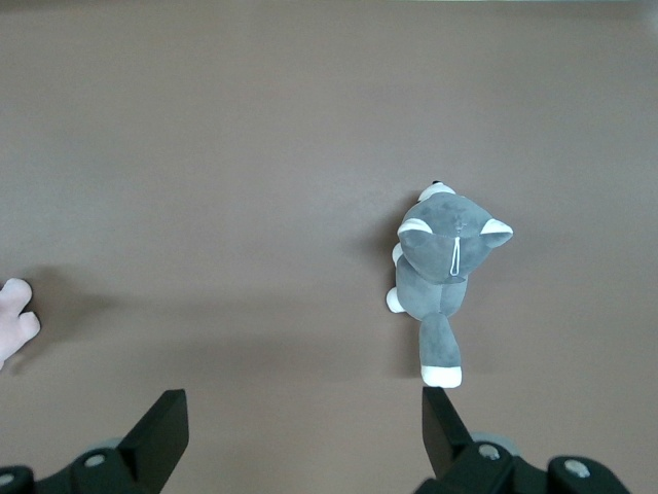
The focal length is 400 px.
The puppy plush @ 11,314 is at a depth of 564 millimetres.
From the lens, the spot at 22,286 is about 589 millimetres away.
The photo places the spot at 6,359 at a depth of 608 millimetres.
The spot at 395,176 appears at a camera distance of 624 millimetres.
